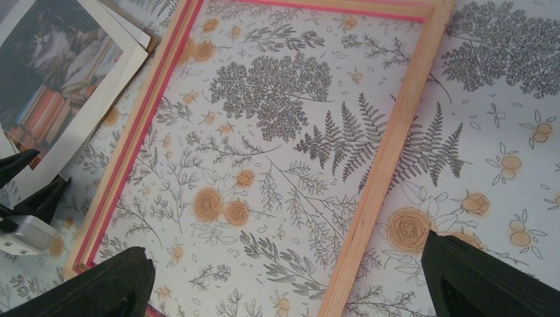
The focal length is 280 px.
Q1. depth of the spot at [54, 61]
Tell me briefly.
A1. Depth: 488 millimetres.

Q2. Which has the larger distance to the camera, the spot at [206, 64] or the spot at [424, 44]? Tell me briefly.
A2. The spot at [206, 64].

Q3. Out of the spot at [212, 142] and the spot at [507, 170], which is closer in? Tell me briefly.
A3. The spot at [507, 170].

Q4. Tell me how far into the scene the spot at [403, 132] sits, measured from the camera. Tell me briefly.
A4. Roughly 250 millimetres.

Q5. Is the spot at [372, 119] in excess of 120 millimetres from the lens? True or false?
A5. true

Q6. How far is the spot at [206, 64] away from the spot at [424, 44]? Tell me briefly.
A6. approx 258 millimetres

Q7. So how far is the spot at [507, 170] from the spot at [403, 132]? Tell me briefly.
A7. 89 millimetres

